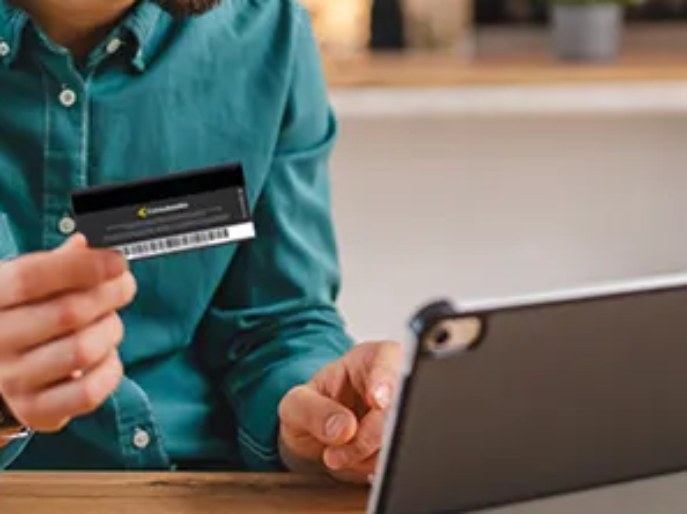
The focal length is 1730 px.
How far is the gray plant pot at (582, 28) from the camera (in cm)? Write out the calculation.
Opposite edges: (550, 31), (622, 31)
True span ~ 13.9 cm
Apparent span = 622 - 550 = 72 px
Depth = focal length * true span / apparent span = 1730 * 13.9 / 72 = 334.0 cm
